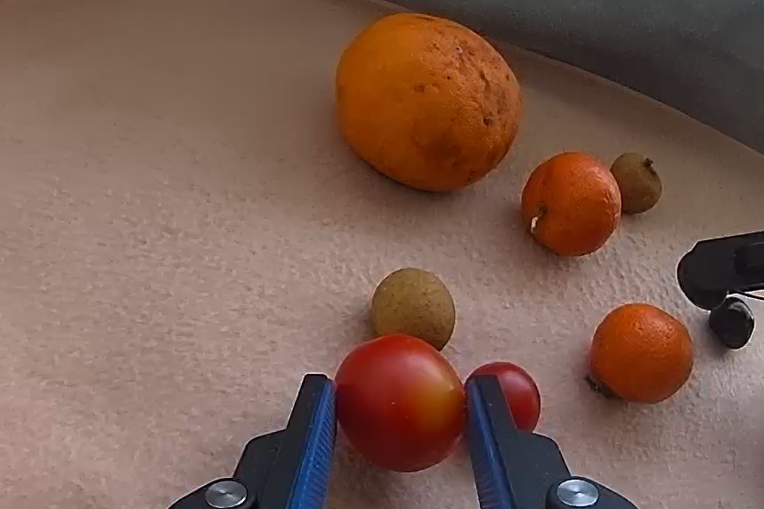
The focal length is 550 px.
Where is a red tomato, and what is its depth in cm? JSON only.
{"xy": [400, 399], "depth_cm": 11.7}
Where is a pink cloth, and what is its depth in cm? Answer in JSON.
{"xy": [73, 258], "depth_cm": 13.8}
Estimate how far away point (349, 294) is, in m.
0.168
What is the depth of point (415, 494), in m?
0.134
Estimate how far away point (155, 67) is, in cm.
20.0
